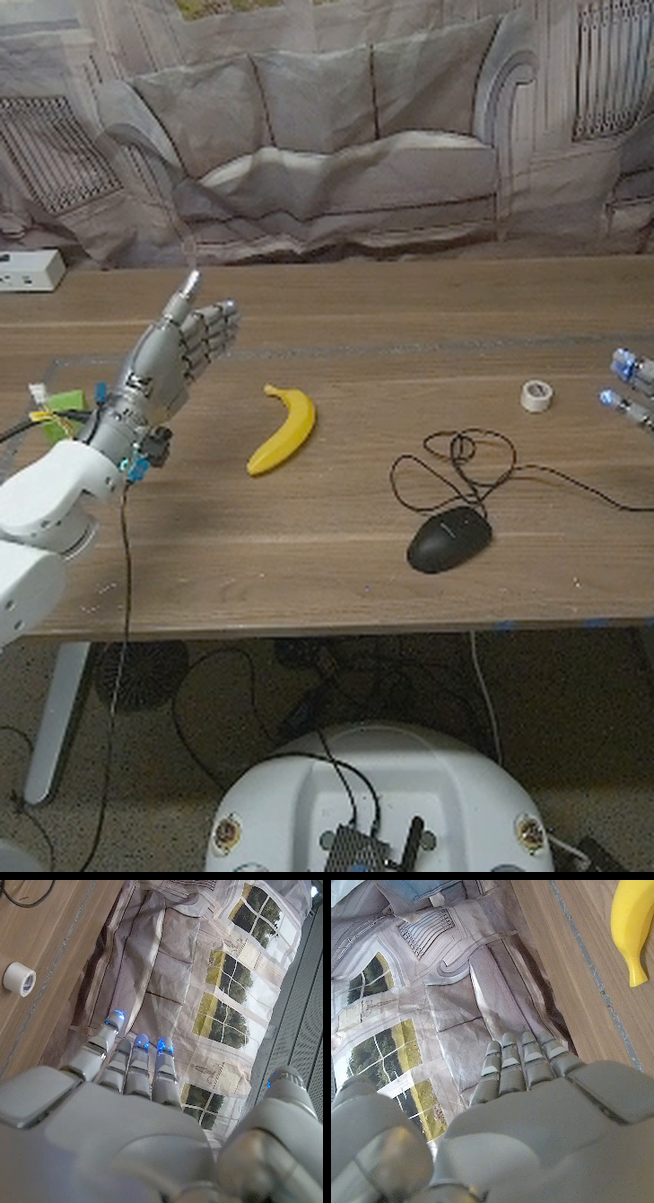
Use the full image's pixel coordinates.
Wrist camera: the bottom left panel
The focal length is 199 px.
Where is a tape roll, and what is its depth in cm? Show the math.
Pixel: (19, 979)
Opposite edges: (12, 992), (25, 967)
Span in the image = √((25 - 12)² + (992 - 967)²) = 28 px
Physical span ≈ 4.0 cm
Depth = focal length × physical span / span in the image = 199 × 4.0 / 28 = 28.4 cm
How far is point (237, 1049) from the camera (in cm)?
80.7
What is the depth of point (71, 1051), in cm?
66.9
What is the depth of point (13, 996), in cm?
33.9
